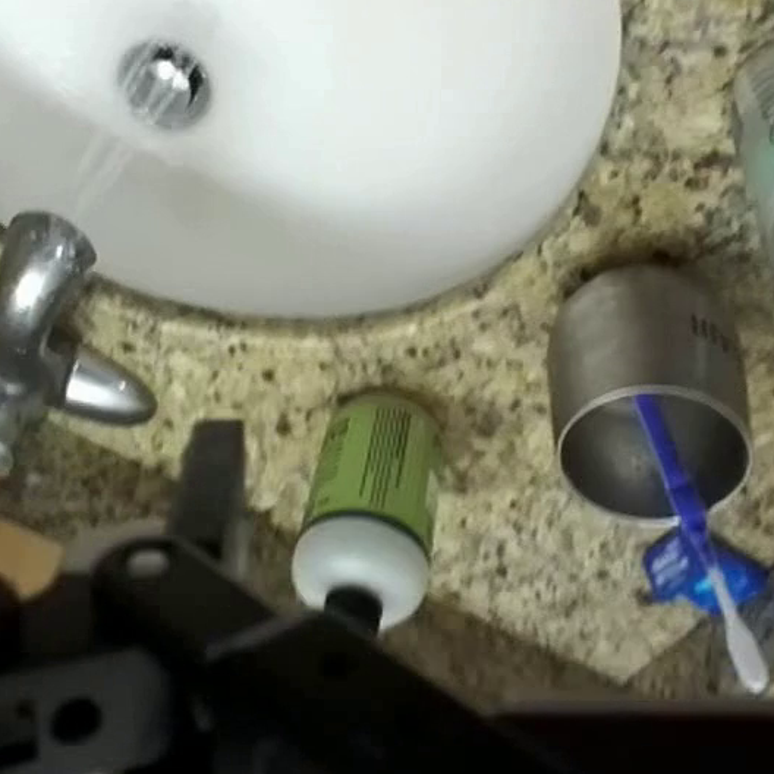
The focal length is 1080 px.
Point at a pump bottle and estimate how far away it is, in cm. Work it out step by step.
Pixel: (373, 483)
Endpoints: (310, 492), (433, 525)
Apparent size = sqrt((433 - 310)^2 + (525 - 492)^2) = 127 px
Real size ≈ 6.4 cm
Depth = focal length * real size / apparent size = 1080 * 6.4 / 127 = 54.4 cm
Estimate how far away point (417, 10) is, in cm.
47.7
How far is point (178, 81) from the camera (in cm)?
52.9
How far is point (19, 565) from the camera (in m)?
0.57
